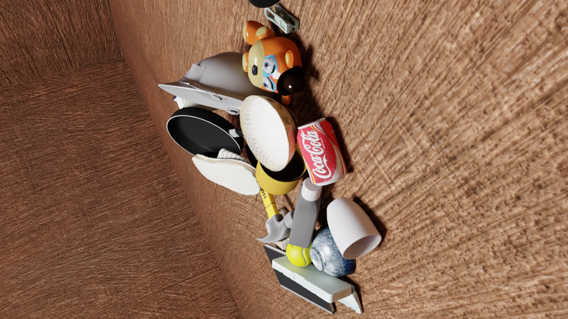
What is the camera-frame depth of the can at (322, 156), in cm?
69.3
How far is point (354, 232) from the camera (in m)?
0.67
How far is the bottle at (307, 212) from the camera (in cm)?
81.8
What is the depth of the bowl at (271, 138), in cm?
74.5
